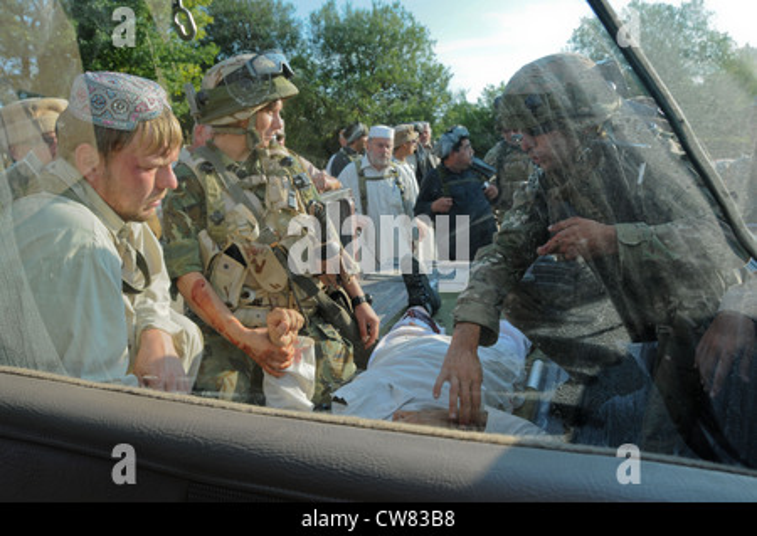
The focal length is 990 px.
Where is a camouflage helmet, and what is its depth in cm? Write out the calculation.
Position in the image: (557, 94)
Endpoints: (500, 99), (613, 89)
Span in pixels = √((613 − 500)² + (99 − 89)²) = 113 px
Real span ≈ 26.3 cm
Distance from the camera = focal length × real span / span in pixels = 990 × 26.3 / 113 = 230.4 cm
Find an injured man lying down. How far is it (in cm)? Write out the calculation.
Position in the image: (421, 370)
Endpoints: (335, 392), (524, 380)
Span in pixels = √((524 − 335)² + (392 − 380)²) = 189 px
Real span ≈ 51.0 cm
Distance from the camera = focal length × real span / span in pixels = 990 × 51.0 / 189 = 267.1 cm
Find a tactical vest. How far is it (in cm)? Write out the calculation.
Position in the image: (253, 227)
Endpoints: (256, 150), (258, 325)
Span in pixels = √((258 − 256)² + (325 − 150)²) = 175 px
Real span ≈ 53.2 cm
Distance from the camera = focal length × real span / span in pixels = 990 × 53.2 / 175 = 301.0 cm
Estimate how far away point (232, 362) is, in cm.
264.2
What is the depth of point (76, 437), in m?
2.214
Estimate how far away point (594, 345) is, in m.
2.402
